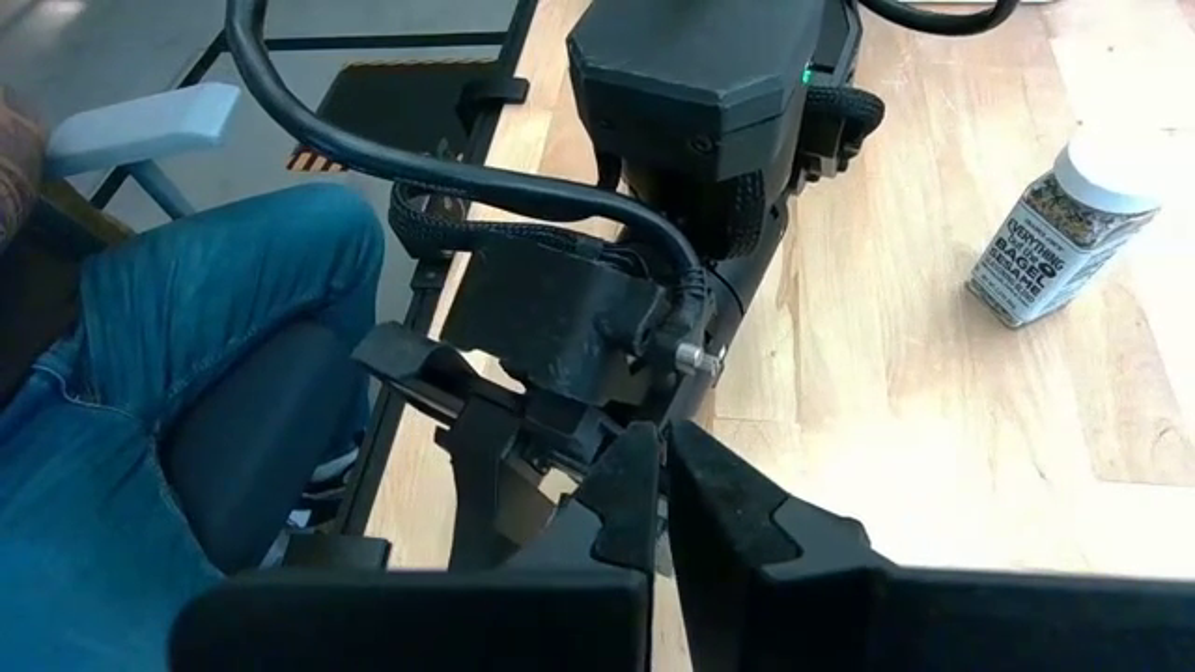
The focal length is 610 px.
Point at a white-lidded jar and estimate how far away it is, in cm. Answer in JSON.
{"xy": [1089, 204], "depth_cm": 26.4}
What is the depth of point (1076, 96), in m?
0.421
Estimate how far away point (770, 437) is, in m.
0.328
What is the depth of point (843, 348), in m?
0.349
